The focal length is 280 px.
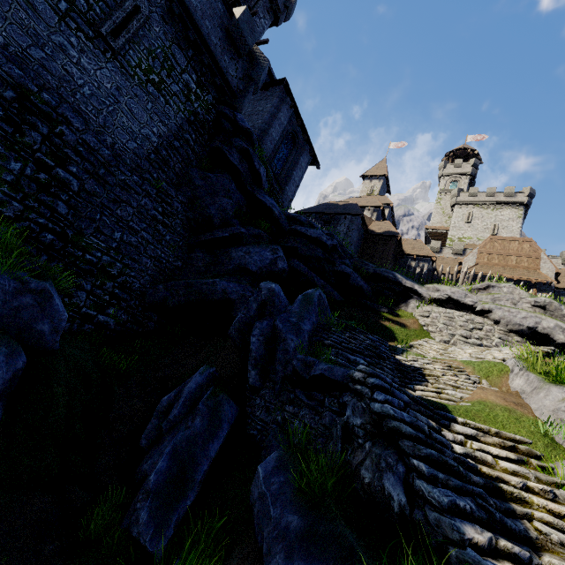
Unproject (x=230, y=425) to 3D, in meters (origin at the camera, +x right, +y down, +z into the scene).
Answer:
(-1.32, 3.66, 7.25)

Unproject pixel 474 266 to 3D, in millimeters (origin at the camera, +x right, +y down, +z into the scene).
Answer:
(17343, -1475, 25516)

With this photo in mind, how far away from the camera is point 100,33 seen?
10.1 meters

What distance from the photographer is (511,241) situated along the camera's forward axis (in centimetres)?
2553

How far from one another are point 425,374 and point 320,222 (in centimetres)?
2117

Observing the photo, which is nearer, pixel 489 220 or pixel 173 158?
pixel 173 158

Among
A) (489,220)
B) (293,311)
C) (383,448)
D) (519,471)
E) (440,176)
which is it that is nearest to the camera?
(383,448)

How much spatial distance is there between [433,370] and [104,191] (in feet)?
43.8

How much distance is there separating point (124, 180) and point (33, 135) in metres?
2.98

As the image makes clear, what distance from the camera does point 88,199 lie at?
10.2 meters

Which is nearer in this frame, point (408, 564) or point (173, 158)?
point (408, 564)

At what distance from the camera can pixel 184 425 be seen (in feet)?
21.8

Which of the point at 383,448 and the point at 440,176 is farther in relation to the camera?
the point at 440,176

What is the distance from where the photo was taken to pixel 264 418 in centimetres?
775

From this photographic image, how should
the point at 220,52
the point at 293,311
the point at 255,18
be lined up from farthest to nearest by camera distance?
1. the point at 255,18
2. the point at 220,52
3. the point at 293,311

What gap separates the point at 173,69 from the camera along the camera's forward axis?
1259cm

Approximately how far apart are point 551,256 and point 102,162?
48.9m

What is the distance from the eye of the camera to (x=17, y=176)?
841 cm

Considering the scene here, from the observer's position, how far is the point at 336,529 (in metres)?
3.41

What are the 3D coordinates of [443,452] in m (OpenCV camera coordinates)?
(2.57, 2.71, 4.51)

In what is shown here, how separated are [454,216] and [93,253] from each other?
55953mm

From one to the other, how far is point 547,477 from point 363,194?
42.4 metres

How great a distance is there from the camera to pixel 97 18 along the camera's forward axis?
32.8ft
